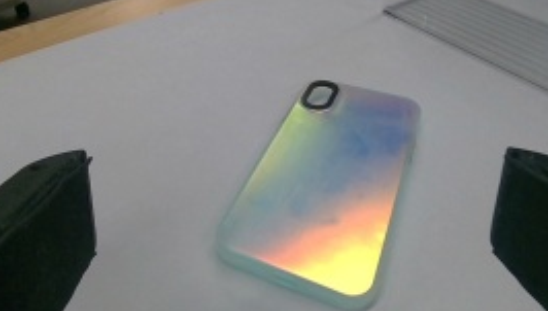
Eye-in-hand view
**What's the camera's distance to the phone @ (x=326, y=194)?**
23.4 centimeters

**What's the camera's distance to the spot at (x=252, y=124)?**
27.7 centimeters

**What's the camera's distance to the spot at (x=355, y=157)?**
25.2 centimeters

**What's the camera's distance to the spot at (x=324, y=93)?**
28.8 centimeters

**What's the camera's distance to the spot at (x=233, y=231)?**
21.5 centimeters

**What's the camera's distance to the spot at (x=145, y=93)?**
29.6 centimeters

